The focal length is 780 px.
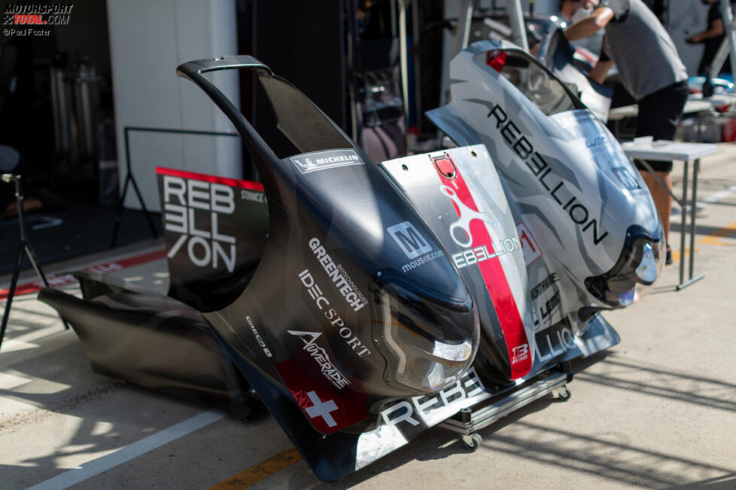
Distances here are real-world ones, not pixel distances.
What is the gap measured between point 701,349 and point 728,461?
4.04 ft

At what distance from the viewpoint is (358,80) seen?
22.4 ft

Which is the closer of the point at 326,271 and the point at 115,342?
the point at 326,271

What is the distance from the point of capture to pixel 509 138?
154 inches

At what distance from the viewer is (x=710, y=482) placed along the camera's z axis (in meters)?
2.91

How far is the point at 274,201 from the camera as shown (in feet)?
9.73

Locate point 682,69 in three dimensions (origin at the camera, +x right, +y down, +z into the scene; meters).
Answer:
(2.29, -1.28, 5.70)

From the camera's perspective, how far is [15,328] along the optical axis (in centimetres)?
462

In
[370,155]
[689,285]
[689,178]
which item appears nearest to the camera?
[689,285]

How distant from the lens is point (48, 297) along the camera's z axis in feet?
13.2

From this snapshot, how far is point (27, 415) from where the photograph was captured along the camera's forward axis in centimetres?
356

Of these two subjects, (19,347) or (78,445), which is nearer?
(78,445)

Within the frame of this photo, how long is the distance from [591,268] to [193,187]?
207cm

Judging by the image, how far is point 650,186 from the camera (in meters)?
6.00

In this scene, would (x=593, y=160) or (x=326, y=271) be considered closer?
(x=326, y=271)

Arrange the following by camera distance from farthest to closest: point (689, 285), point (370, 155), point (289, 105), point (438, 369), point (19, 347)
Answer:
point (370, 155)
point (689, 285)
point (19, 347)
point (289, 105)
point (438, 369)

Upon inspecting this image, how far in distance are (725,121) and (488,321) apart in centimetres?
706

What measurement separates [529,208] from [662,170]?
7.47 feet

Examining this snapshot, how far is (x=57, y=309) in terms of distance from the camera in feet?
13.2

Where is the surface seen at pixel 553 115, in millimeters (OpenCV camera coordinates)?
(949, -662, 3990)

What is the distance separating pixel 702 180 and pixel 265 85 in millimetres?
6901

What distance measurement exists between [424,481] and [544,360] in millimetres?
916

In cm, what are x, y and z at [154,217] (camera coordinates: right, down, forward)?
(-203, -26, 743)
